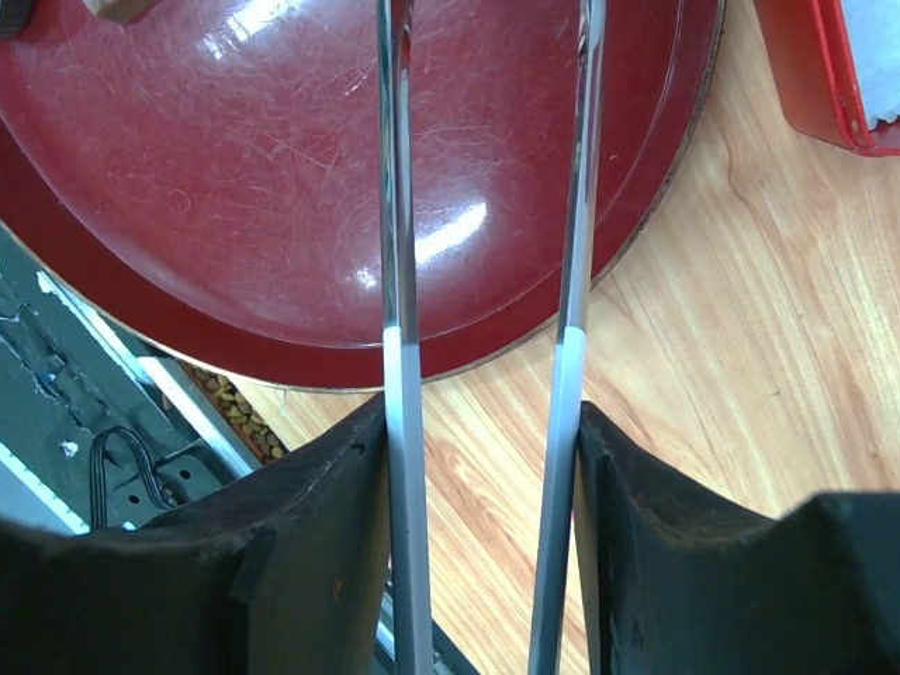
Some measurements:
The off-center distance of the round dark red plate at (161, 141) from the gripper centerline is 13.9 cm left.
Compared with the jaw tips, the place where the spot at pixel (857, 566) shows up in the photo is lower.
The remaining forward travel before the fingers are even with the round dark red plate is 13.8 cm.
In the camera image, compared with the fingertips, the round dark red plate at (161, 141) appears higher.
